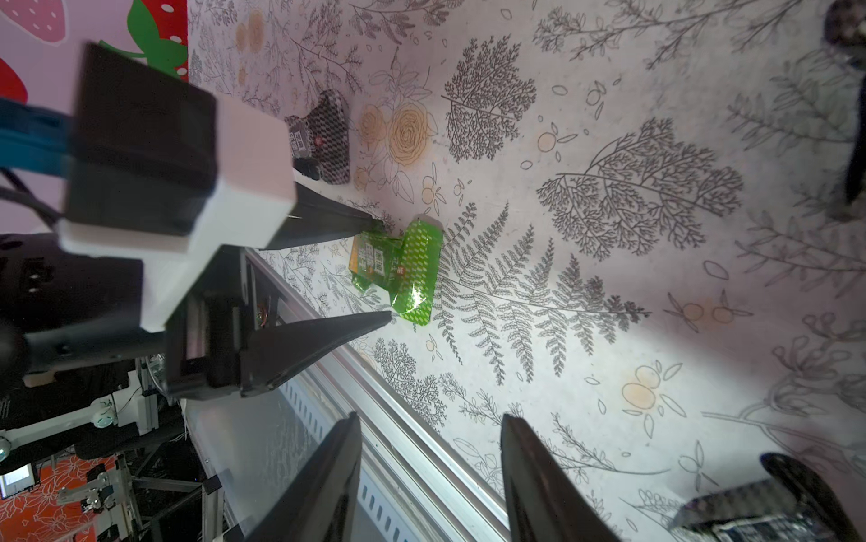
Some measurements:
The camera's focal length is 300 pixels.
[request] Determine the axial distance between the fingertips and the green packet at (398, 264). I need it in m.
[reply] 0.127
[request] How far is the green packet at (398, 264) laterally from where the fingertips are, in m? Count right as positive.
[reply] -0.021
